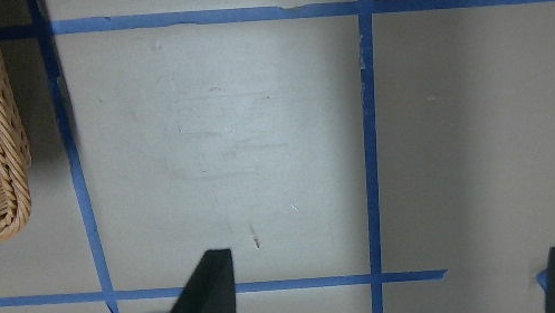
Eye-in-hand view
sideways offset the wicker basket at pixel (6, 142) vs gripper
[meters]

Left by 0.240 meters.

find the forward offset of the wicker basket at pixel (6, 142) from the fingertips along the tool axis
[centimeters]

17.7 centimeters.

